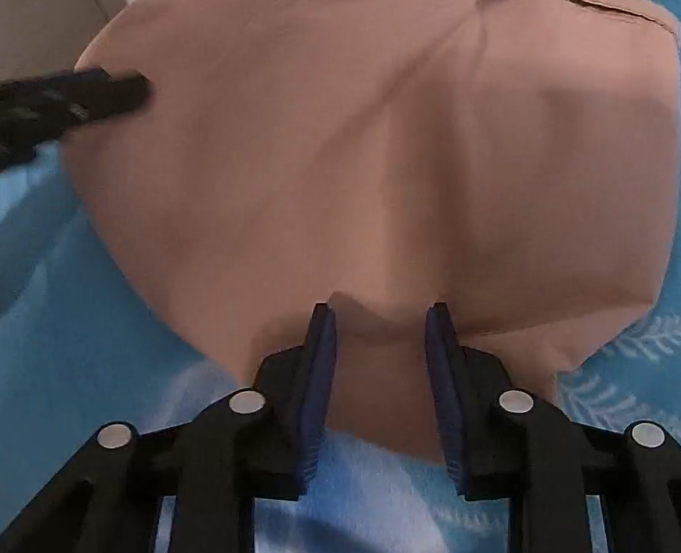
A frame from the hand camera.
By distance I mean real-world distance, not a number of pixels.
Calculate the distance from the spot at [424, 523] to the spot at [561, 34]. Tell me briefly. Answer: Just about 164 mm.
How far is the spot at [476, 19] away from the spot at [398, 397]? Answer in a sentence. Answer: My estimate is 120 mm.
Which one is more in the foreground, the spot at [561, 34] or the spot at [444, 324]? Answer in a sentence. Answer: That's the spot at [444, 324].
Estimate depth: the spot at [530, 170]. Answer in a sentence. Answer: The spot at [530, 170] sits about 110 mm away.
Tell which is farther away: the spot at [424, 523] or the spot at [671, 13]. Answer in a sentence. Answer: That would be the spot at [671, 13].
